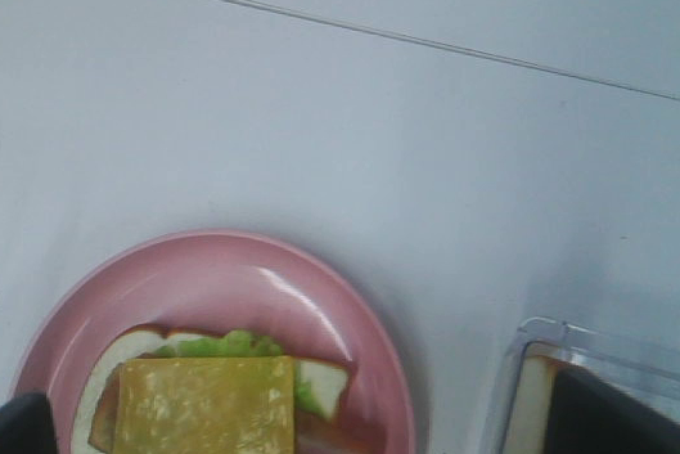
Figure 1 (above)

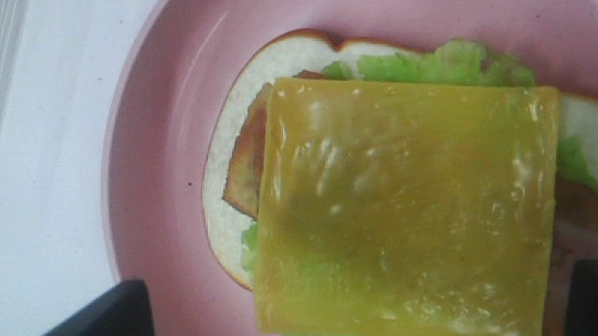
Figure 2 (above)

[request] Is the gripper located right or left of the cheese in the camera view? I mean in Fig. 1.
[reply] right
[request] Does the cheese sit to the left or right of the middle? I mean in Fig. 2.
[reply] right
